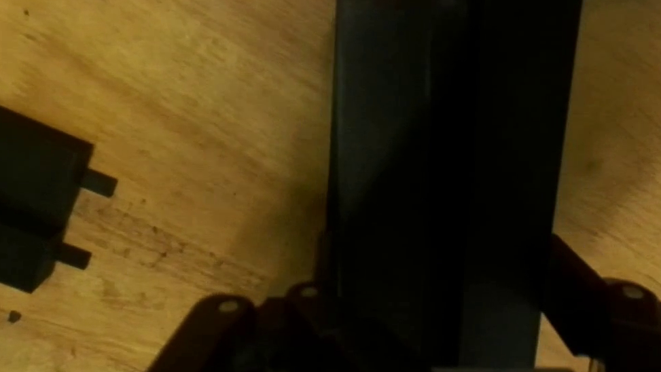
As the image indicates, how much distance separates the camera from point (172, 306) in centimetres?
22.0

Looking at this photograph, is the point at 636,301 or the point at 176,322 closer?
the point at 636,301

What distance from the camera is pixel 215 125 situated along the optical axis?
195 millimetres

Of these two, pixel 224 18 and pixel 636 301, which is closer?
pixel 636 301

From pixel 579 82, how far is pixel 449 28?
0.278ft

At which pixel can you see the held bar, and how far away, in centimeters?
(399, 113), 14.2 centimeters

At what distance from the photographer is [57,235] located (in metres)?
0.200

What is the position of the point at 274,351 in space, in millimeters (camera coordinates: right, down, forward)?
(-13, 38, 113)

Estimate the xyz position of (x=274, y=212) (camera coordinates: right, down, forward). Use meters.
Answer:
(-0.023, 0.011, 0.207)

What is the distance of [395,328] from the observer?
160mm

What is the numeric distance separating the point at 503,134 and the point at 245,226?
114mm

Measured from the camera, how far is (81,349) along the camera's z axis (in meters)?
0.226

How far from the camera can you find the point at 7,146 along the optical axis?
0.190 meters

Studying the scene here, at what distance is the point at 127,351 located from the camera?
0.226 meters

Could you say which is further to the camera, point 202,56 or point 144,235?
point 144,235

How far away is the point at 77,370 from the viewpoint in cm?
22.9

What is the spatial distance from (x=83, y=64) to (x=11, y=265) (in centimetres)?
8.2

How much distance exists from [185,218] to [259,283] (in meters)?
0.042
